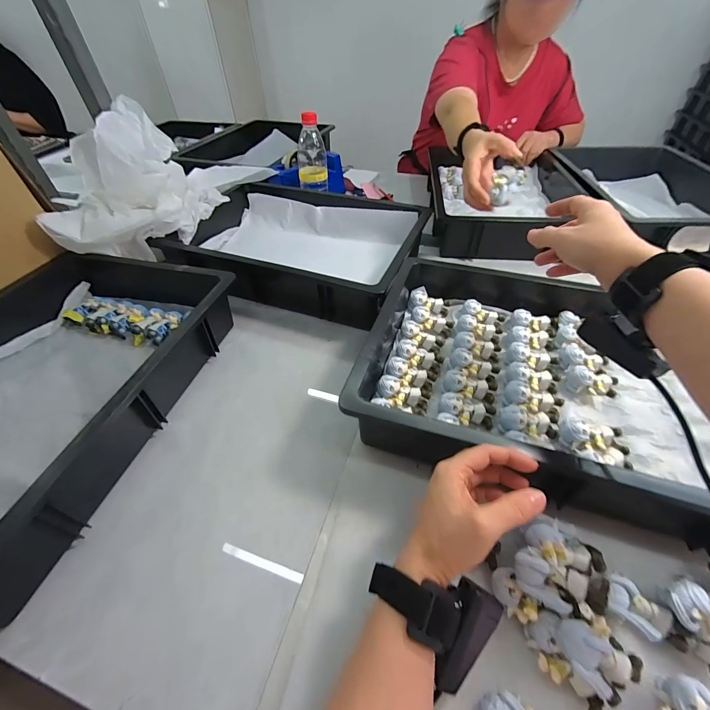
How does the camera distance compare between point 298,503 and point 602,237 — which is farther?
point 298,503

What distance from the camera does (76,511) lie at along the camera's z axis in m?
0.324

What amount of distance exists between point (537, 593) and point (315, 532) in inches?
7.86

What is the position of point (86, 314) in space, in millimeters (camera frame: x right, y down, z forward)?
(-433, -65, 541)

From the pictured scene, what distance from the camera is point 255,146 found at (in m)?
1.057

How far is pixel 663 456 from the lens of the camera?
34.8cm

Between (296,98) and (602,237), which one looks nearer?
(602,237)

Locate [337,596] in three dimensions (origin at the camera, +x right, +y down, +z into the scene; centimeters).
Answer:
(-1.6, 21.6, 30.0)

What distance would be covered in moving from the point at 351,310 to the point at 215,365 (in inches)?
8.77

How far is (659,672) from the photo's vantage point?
258mm

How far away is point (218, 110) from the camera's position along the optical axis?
88.72 inches

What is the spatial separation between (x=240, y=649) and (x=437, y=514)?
20.4 cm

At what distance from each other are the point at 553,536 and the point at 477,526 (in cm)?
11.1

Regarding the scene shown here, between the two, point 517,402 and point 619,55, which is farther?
point 619,55

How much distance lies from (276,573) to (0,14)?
94.95 inches

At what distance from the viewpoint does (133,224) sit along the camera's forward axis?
21.59 inches

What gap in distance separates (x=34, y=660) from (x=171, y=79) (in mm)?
2657

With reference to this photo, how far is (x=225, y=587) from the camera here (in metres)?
0.310

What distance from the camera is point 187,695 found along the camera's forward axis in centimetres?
26.2

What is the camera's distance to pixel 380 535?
33.0 cm

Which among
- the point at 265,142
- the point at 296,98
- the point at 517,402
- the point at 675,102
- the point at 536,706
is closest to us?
the point at 536,706

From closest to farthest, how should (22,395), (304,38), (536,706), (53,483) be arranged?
(536,706) < (53,483) < (22,395) < (304,38)

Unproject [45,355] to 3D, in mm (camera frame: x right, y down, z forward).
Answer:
(-460, 1, 497)
